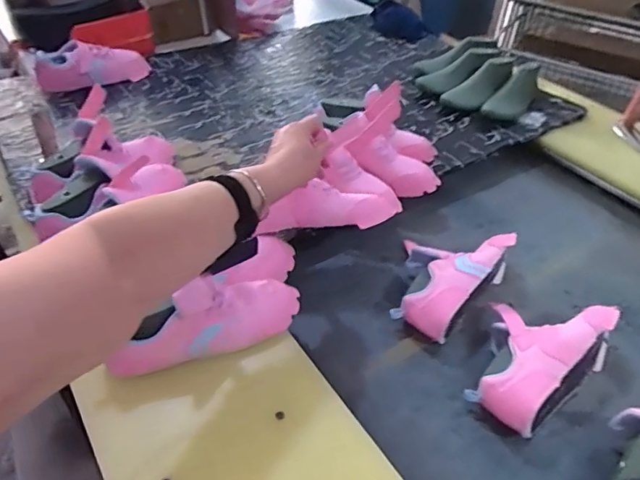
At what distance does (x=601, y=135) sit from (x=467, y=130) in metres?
0.318

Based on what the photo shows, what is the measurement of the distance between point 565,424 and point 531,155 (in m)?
0.652

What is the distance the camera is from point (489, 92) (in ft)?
3.869

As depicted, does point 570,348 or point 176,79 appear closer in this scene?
point 570,348

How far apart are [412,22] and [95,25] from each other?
856 mm

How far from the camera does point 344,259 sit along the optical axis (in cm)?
86.7

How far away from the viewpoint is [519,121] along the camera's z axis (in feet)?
3.780

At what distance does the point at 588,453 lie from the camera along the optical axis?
25.04 inches

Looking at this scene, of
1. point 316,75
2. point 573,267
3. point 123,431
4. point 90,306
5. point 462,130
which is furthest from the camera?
point 316,75

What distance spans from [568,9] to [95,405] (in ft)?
7.866

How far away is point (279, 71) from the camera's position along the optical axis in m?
1.272

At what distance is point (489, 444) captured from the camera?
24.67 inches

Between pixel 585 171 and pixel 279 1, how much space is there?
102.8 cm

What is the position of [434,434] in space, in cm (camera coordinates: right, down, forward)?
(14.3, 24.3, 62.4)

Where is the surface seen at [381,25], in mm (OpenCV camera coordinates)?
(185, -642, 1494)

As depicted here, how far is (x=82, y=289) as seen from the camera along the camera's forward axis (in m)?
0.395

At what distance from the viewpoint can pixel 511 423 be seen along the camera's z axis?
2.030 feet

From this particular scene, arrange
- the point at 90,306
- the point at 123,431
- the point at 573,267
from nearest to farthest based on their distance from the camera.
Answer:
1. the point at 90,306
2. the point at 123,431
3. the point at 573,267

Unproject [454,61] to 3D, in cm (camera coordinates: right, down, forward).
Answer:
(32.9, -43.8, 122.5)

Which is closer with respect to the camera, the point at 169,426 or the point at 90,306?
the point at 90,306

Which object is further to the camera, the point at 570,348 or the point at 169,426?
the point at 570,348

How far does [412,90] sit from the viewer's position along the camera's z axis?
120.7 cm

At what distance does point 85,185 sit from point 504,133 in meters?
0.840
